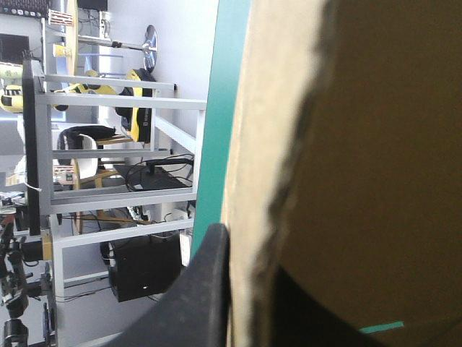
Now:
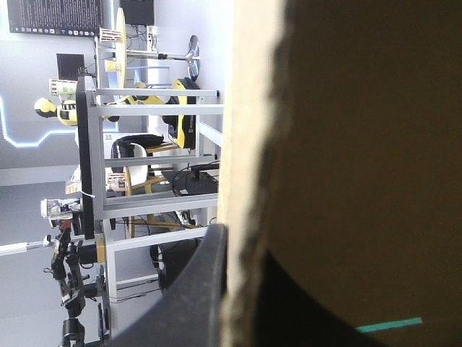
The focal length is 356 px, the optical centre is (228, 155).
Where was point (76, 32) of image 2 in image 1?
[20, 12]
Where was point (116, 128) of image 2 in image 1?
[63, 117]
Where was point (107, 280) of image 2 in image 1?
[53, 279]
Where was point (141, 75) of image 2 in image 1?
[93, 63]
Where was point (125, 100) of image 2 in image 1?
[75, 89]
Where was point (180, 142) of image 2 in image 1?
[134, 135]
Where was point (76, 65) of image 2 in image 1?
[19, 47]
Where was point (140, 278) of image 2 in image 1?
[89, 276]
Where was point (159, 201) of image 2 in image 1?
[111, 195]
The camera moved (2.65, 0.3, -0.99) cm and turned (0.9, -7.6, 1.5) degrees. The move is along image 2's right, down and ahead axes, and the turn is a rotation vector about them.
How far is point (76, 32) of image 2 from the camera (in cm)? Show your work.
Match in image 1: (20, 12)
Lens distortion: small
Corrected for the turn = (20, 12) rotated by (-0.9, 7.6, -1.5) degrees = (77, 32)
Shift in x = 77 - 76 = 1 px, too small to triangulate
Depth ~ 492.9 cm
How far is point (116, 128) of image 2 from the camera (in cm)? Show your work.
Match in image 1: (63, 117)
Lens distortion: small
Corrected for the turn = (63, 117) rotated by (-0.9, 7.6, -1.5) degrees = (117, 128)
Shift in x = 117 - 116 = 1 px, too small to triangulate
Depth ~ 488.0 cm
